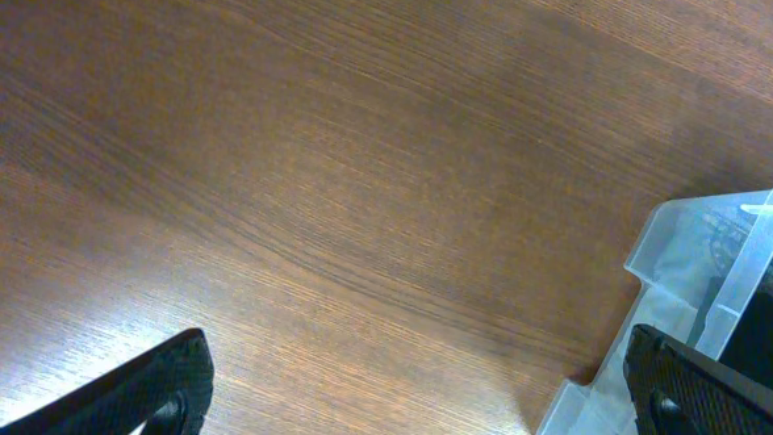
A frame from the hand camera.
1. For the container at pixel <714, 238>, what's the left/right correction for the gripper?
Right by 19.0 centimetres.
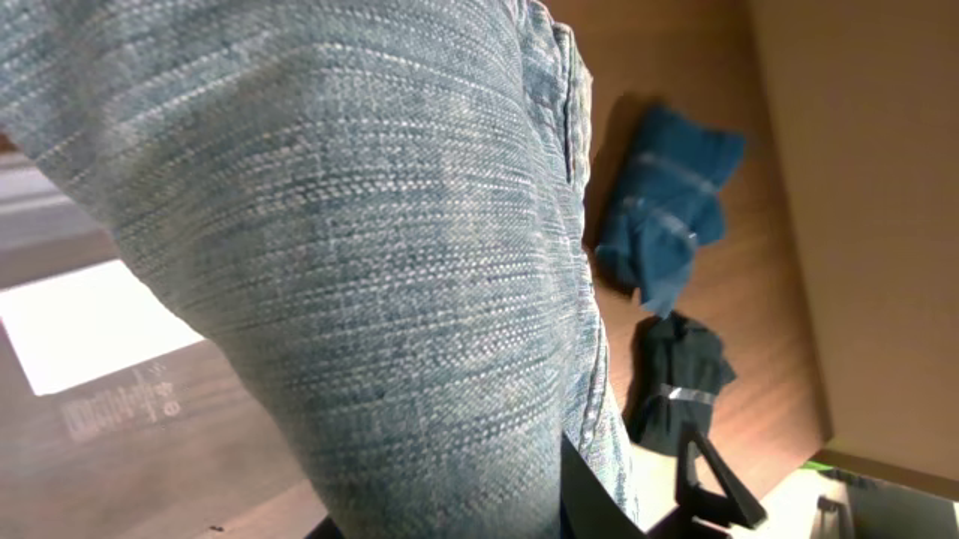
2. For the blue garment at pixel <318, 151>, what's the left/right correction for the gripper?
Left by 2.1 centimetres.
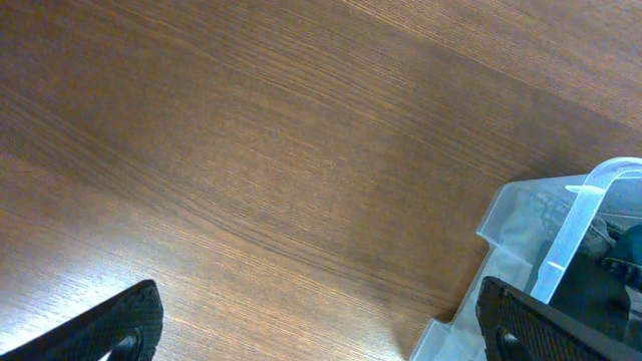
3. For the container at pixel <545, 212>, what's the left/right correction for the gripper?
Right by 19.3 centimetres.
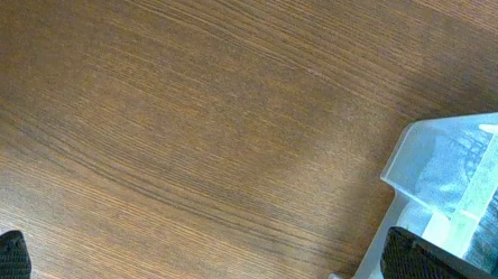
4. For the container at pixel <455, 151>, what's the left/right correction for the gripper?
Right by 19.1 centimetres.
